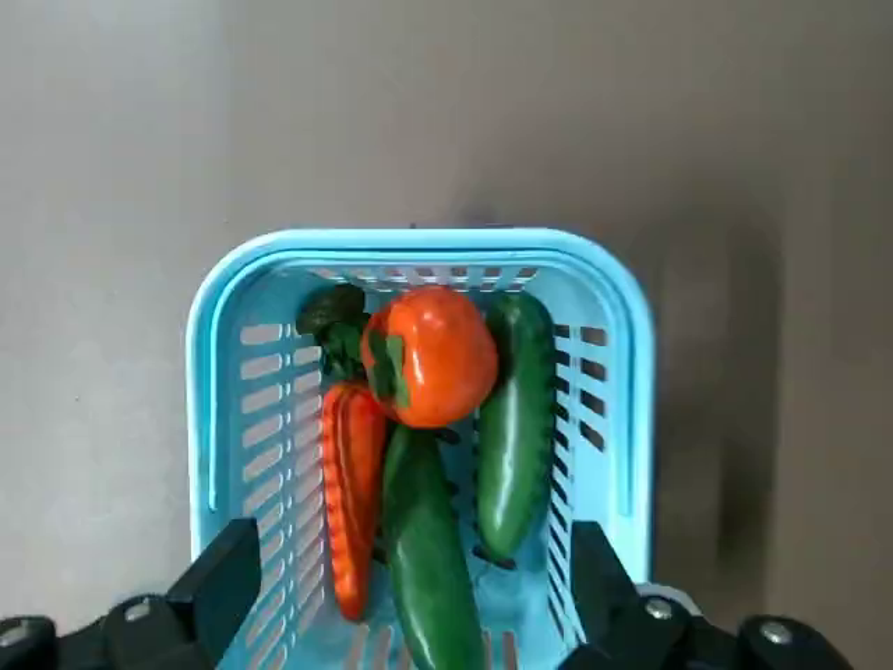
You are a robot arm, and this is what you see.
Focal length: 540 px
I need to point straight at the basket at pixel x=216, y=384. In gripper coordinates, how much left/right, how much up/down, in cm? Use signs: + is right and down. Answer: (-9.4, -2.4)
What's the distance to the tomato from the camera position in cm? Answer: 29.7
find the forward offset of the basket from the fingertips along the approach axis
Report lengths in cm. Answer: 8.5
